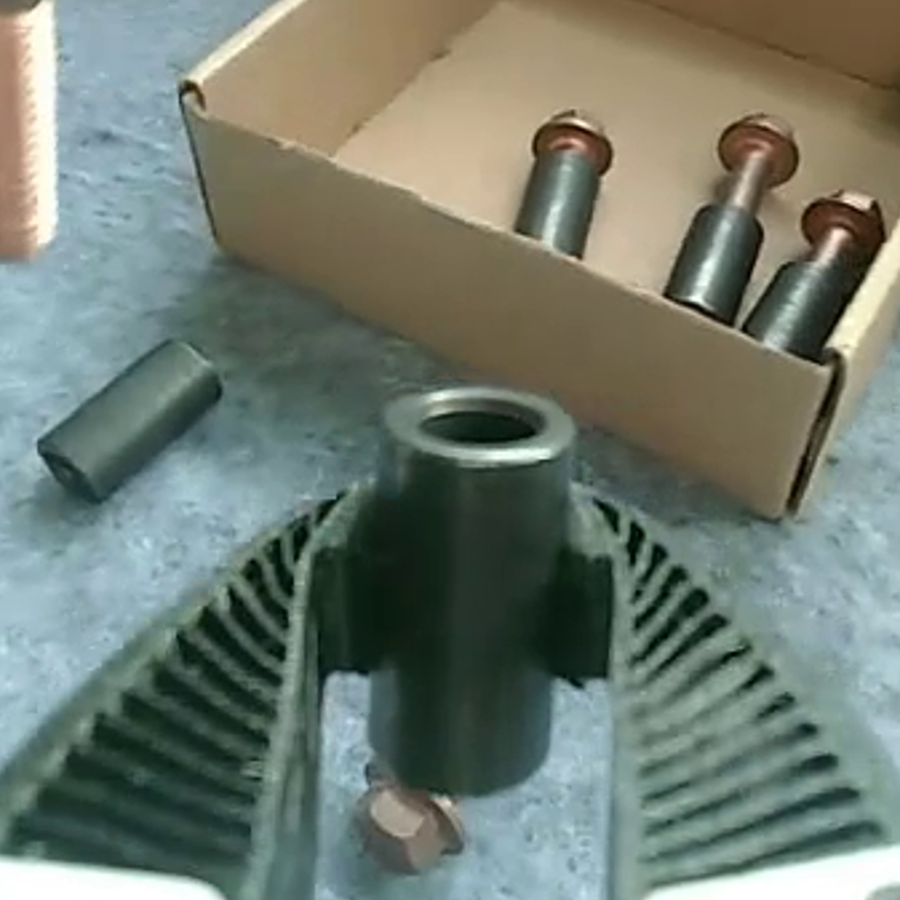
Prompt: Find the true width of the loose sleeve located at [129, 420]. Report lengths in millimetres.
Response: 18

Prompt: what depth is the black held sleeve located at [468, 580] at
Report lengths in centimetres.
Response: 11.3

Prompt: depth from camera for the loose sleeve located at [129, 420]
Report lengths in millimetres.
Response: 243

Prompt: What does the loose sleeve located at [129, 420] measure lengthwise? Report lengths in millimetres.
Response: 38

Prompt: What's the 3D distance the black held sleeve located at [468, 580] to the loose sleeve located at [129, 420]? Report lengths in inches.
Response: 5.9

